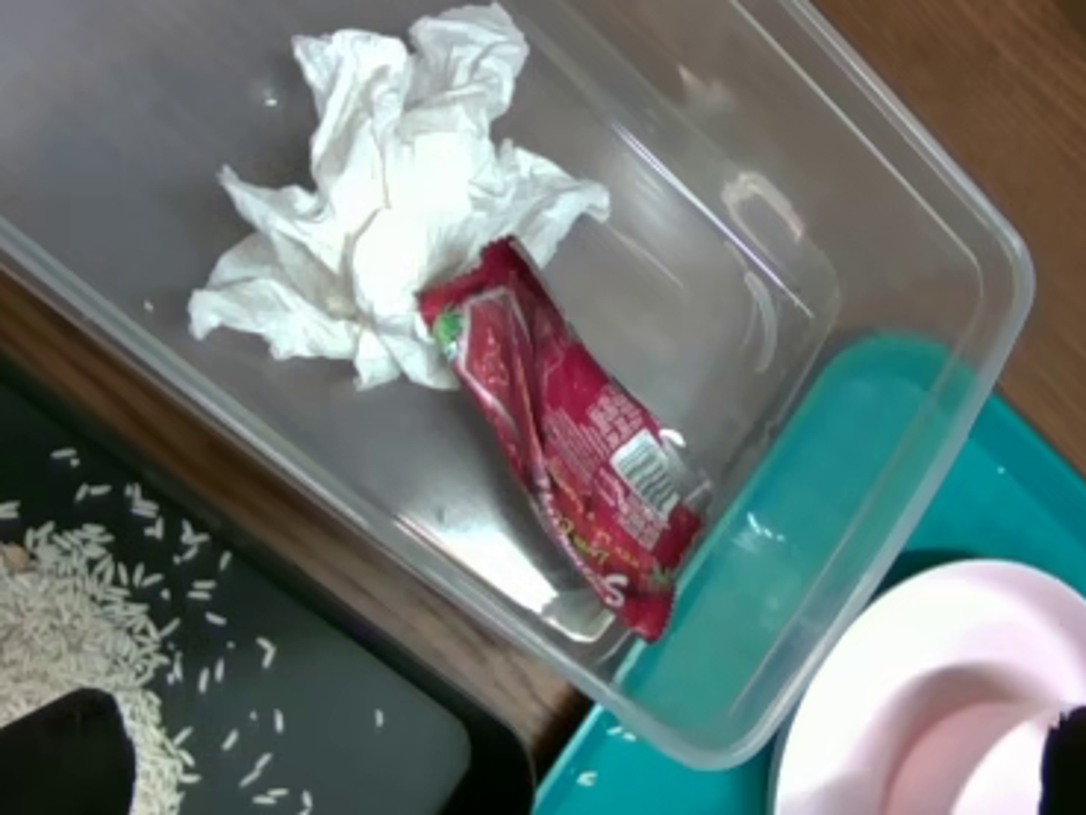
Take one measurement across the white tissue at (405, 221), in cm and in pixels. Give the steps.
Physical size ≈ 12.3 cm
Edge pixels: (359, 376), (471, 7)
Size in the image = √((471 − 359)² + (376 − 7)²) = 386 px
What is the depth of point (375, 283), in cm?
27.4
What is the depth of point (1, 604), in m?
0.276
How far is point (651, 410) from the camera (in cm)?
35.4
